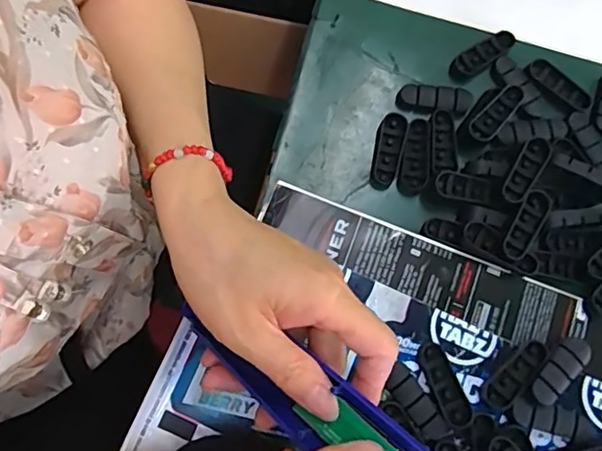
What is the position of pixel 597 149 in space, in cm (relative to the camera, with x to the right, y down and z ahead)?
(19.4, -5.0, 37.3)

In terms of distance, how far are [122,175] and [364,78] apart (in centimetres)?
18.3

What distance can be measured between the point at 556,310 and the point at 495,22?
0.693ft

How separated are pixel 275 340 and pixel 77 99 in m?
0.14

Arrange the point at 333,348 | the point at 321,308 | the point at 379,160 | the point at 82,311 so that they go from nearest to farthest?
the point at 321,308 → the point at 333,348 → the point at 82,311 → the point at 379,160

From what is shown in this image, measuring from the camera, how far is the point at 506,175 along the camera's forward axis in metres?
0.35

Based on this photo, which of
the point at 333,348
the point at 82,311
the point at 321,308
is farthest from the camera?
the point at 82,311

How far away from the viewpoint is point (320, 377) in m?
0.27

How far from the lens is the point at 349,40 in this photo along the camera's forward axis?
0.39 m

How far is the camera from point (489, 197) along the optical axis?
35.3 cm

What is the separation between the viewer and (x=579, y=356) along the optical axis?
0.34 m

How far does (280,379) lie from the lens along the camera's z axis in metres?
0.27

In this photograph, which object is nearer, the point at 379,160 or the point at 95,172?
the point at 95,172

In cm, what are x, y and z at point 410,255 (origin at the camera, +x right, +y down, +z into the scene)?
(6.8, 1.8, 35.3)

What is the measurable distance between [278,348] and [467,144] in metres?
0.20

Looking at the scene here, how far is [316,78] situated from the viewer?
38.2cm

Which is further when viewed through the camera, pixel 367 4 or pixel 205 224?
pixel 367 4

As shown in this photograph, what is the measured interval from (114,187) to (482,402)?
244 millimetres

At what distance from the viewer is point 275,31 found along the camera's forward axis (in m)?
0.89

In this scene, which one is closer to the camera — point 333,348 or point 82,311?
point 333,348

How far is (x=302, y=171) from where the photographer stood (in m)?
0.37

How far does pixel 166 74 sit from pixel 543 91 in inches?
9.83

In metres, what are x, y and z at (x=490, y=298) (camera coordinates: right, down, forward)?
(0.117, 0.045, 0.355)
